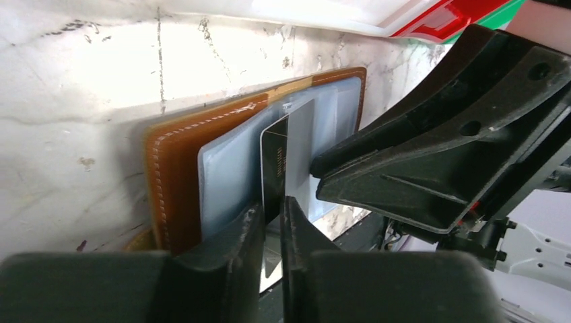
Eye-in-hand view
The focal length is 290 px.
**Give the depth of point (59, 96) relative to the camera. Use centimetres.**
7.4 cm.

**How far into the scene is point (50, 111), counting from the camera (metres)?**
0.073 m.

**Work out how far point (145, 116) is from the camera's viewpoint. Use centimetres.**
9.3 cm.

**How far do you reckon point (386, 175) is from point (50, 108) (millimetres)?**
140 mm.

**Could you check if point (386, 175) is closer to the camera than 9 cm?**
No.

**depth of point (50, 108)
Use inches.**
2.9 in.

